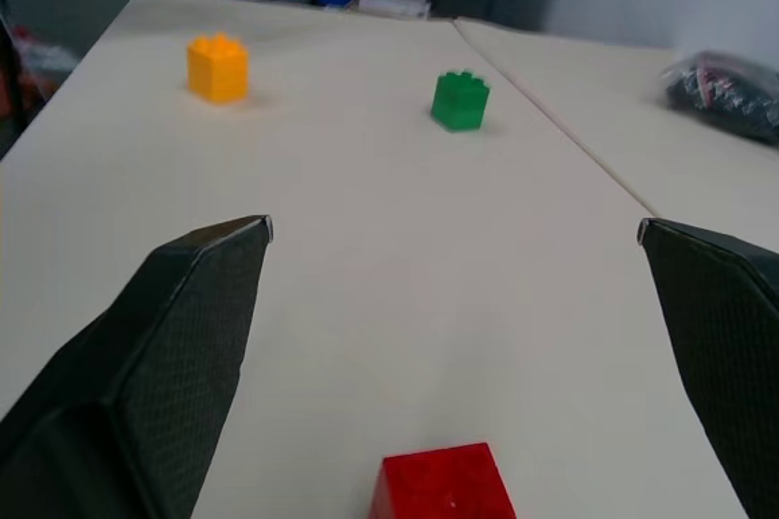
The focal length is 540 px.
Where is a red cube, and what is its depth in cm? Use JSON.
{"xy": [443, 486], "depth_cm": 13.5}
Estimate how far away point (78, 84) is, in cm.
37.8
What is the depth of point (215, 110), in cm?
37.8
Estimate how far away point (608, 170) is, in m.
0.419
